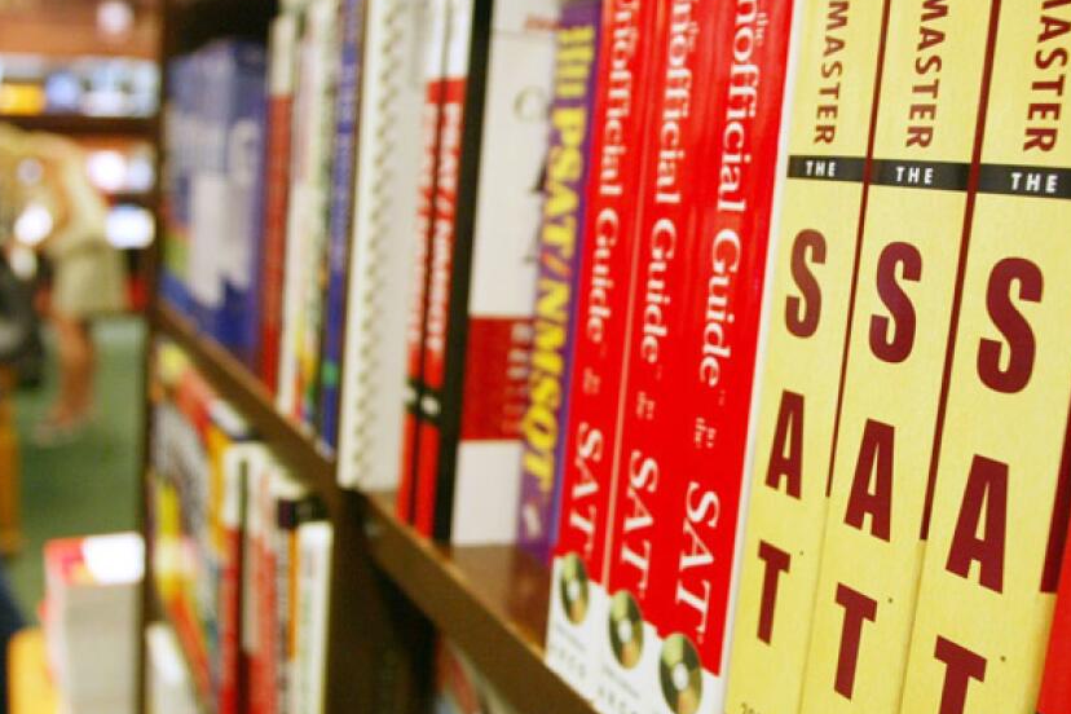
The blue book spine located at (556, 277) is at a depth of 71 centimetres.
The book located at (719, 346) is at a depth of 55 centimetres.
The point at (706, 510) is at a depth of 55 centimetres.
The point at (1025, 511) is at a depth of 45 centimetres.
